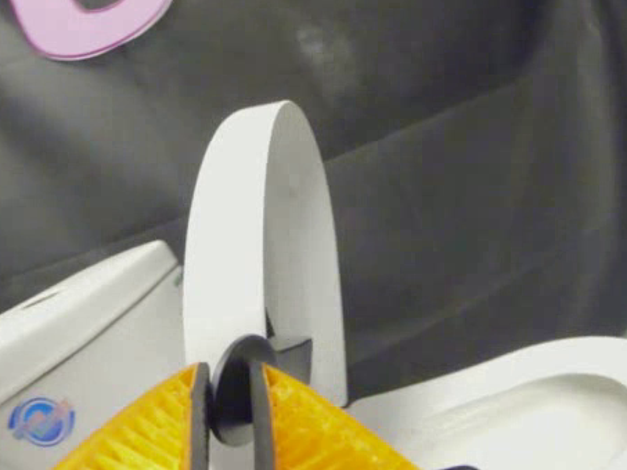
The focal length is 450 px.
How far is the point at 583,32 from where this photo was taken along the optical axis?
79.6 centimetres

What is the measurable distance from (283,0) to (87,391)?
2.205ft

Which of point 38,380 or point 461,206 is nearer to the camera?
point 38,380

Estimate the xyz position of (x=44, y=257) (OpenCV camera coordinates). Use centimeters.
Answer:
(-42.3, 5.1, 63.2)

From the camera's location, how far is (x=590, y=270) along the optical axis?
2.877ft

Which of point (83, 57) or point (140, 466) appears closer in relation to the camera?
point (140, 466)

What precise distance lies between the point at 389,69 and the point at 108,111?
46.3 cm

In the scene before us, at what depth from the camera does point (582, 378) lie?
41.8 centimetres

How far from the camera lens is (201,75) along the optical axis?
2.088 feet

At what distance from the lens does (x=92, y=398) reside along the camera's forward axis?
307mm

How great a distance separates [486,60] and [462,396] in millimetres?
646

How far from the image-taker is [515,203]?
2.677 feet

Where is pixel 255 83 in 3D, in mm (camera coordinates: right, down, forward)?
(-85, -268, 660)

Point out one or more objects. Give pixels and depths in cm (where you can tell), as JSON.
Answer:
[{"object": "white ceramic bowl", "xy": [555, 430]}, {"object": "white tank", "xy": [29, 354], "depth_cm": 26.1}, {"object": "white oval plastic toilet lid", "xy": [260, 230]}]

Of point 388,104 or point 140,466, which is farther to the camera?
point 388,104

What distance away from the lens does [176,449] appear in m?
0.095

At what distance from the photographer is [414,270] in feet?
2.592

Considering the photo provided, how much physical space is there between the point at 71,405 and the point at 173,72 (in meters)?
0.557
